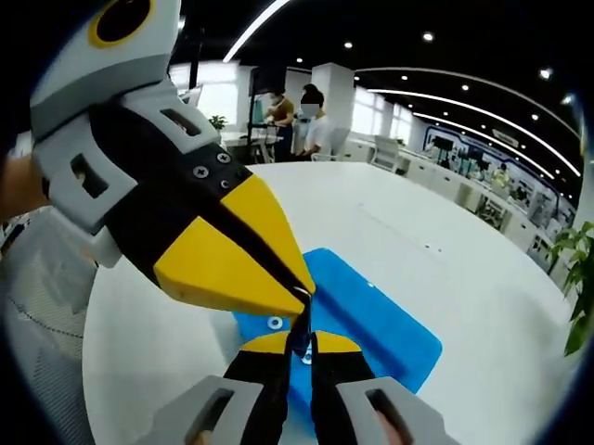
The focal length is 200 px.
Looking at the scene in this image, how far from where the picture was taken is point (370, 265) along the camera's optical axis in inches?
11.40

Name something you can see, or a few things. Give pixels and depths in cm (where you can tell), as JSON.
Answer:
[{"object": "washer", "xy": [275, 323]}, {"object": "container", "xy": [371, 315], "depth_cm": 17.8}, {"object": "tweezers", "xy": [299, 320]}]

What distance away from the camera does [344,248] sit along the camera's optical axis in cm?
32.2

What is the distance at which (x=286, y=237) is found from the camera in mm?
68

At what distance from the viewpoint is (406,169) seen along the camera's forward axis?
2.319 m

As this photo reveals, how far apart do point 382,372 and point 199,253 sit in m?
0.196

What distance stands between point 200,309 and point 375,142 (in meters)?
2.929

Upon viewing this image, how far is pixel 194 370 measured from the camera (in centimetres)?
13.2

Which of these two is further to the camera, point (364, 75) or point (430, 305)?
point (364, 75)

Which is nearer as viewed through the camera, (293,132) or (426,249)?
(426,249)

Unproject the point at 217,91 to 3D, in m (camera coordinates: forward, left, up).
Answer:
(2.843, 1.619, 2.850)

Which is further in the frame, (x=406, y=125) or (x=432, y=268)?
(x=406, y=125)

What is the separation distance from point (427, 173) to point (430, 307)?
2.433m

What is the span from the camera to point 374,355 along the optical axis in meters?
0.162

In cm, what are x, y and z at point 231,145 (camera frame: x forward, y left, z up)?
(184.4, 72.6, 96.4)

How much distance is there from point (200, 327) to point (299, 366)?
0.110m

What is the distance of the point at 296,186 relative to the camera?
56.2 centimetres

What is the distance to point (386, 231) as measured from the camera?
15.26 inches
